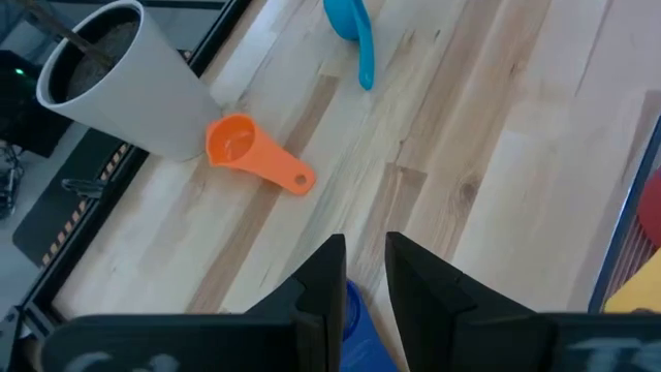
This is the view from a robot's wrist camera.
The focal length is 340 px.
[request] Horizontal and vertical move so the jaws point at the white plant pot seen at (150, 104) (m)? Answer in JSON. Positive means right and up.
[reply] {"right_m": -0.195, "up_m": 0.022}
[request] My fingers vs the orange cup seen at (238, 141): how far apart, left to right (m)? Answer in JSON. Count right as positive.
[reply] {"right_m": -0.121}
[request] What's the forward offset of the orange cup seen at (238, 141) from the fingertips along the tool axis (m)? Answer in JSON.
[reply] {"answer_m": 0.284}
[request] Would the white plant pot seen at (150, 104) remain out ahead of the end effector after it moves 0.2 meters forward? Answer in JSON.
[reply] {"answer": true}
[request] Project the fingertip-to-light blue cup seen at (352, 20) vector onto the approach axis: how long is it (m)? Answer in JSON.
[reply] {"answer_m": 0.295}
